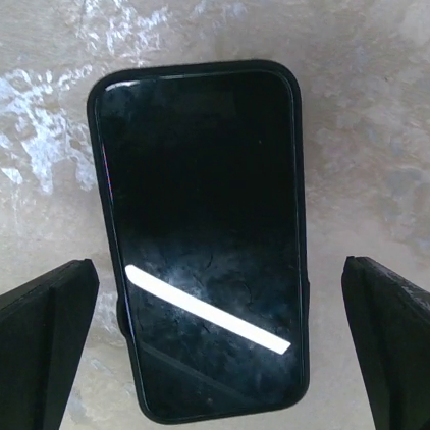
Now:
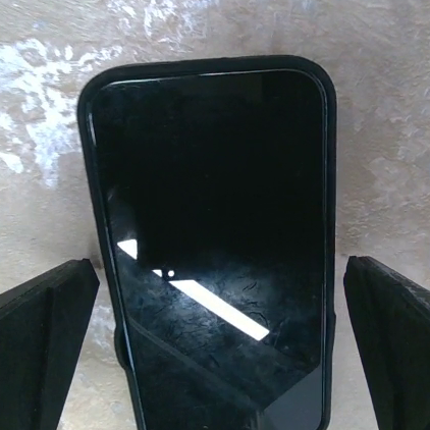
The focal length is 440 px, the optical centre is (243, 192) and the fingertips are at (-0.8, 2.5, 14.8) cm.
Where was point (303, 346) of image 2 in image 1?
[282, 312]
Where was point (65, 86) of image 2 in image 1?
[49, 104]
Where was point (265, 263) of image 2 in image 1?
[246, 235]
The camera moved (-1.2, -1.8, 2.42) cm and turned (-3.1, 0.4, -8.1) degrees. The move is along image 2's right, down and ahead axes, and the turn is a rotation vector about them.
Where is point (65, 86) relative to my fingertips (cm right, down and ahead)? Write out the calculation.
Same point in image 1: (49, 104)
Lens distortion: small
Corrected for the turn = (49, 104) rotated by (3.1, -0.4, 8.1) degrees = (59, 51)
Parallax in y = 51 − 86 = -35 px
Pixels from centre = 51 − 192 = -141 px
Depth = (focal length × move down − pixels from centre × move ahead) / parallax = (440 × (-1.8) − (-141) × 2.42) / (-35) = (-792 − (-341.22)) / (-35) = -450.78 / (-35) = 12.9 cm
Right of the camera = (x − centre x) × depth / focal length = (65 − 243) × 12.9 / 440 = -5.2 cm
Down from the camera = (y − centre y) × depth / focal length = (86 − 192) × 12.9 / 440 = -3.1 cm
Offset = (right, down, depth) − fingertips = (-5.2, -3.1, 12.9) − (-0.8, 2.5, 14.8) = (-4.4, -5.6, -1.9) cm
Between the fingers? no
